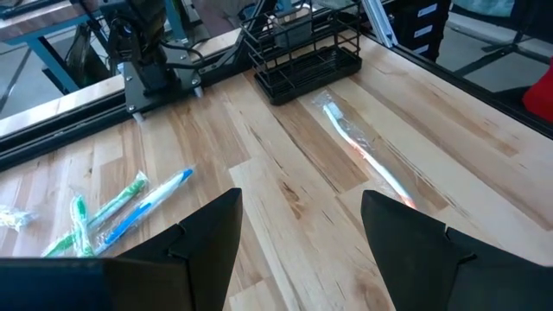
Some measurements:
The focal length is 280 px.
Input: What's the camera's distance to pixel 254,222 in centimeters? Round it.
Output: The depth is 29 centimeters.
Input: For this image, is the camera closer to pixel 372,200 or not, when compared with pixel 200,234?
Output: No
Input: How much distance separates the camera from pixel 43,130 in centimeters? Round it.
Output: Somewhere near 47 centimeters.
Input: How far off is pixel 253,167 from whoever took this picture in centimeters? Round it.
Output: That's 34 centimeters.
